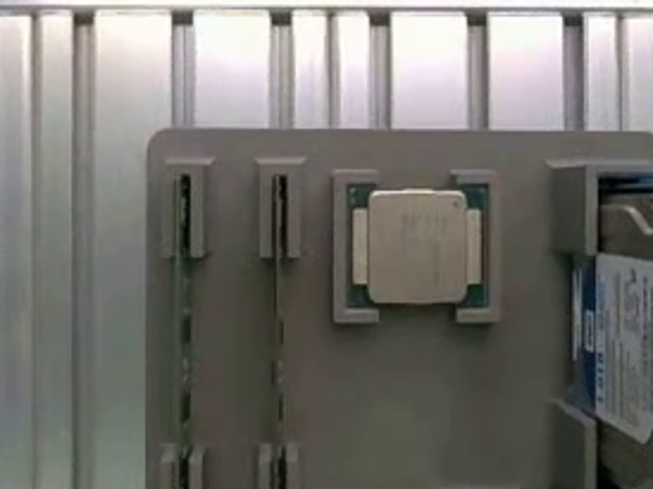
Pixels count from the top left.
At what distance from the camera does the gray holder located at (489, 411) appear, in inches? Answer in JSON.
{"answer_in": 15.0}
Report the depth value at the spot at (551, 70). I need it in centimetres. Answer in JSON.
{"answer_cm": 38.3}
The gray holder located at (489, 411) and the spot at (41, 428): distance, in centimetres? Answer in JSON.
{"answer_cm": 17.8}
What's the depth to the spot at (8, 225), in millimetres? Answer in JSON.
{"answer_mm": 373}
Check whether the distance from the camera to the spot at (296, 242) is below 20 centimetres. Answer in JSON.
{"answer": false}
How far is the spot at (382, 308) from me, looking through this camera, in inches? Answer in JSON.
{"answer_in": 14.7}
